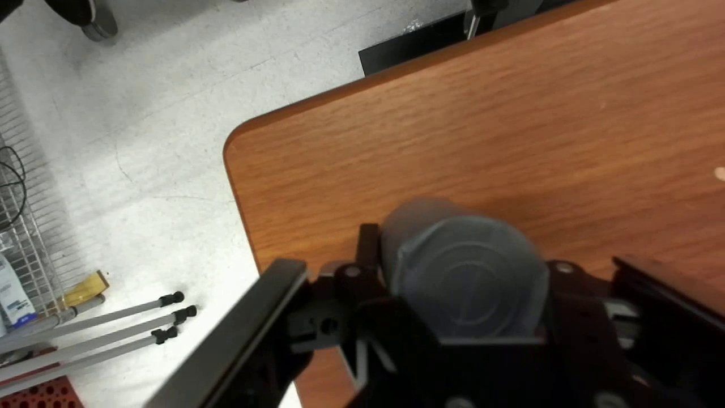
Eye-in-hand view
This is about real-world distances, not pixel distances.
- Kindly provide the distance between the spot at pixel (409, 161) and the spot at pixel (190, 236).
- around 97.4 cm
- Which is more close to camera, the spot at pixel (384, 32) or the dark grey cylinder at pixel (470, 278)?
- the dark grey cylinder at pixel (470, 278)
- Estimate the extra distance from the camera to the spot at pixel (190, 236) compared with the spot at pixel (460, 274).
- around 91.5 cm
- Which would the camera see as farther away: the spot at pixel (663, 269) or the spot at pixel (409, 161)?
- the spot at pixel (409, 161)
